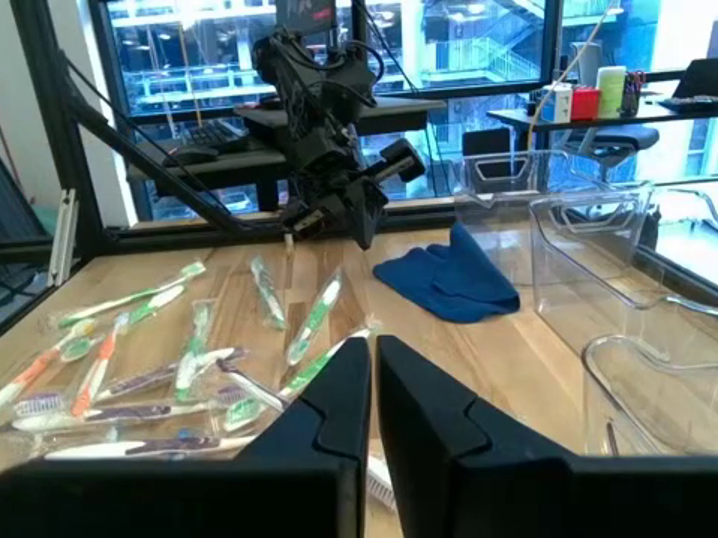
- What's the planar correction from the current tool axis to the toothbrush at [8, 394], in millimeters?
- You'd move 280 mm left and 181 mm down.
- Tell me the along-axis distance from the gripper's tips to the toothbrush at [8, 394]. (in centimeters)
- Roughly 24.0 cm.
